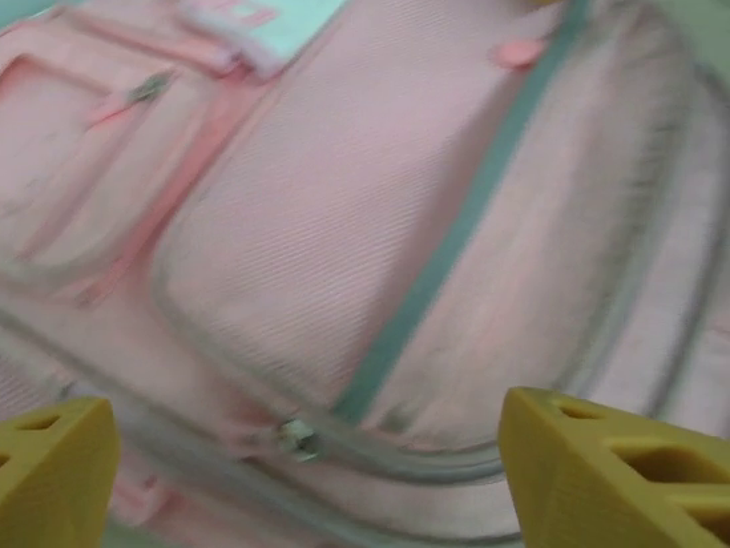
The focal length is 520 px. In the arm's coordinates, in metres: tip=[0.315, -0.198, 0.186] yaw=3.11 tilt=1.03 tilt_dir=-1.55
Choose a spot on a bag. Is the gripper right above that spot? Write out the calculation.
Bag: pixel (297, 194)
Spot straight below the gripper: (321, 466)
Gap right in the image ≈ -0.007 m
Gap up in the image ≈ 0.093 m
Image right, in the arm's axes = (cos(yaw), sin(yaw)) = (cos(3.11), sin(3.11)) = (-1.000, 0.032)
Image up, in the arm's axes = (-sin(yaw), cos(yaw)) = (-0.032, -1.000)
Move = gap right · image right + gap up · image up = -0.007 · (-1.000, 0.032) + 0.093 · (-0.032, -1.000) = (0.004, -0.093) m
New position = tip + move = (0.315, -0.198) + (0.004, -0.093) = (0.319, -0.291) m
Length of the move = √(0.004² + (-0.093)²) = 0.093 m
Lined up (within 0.02 m)? 0.093 ≥ 0.02, so no
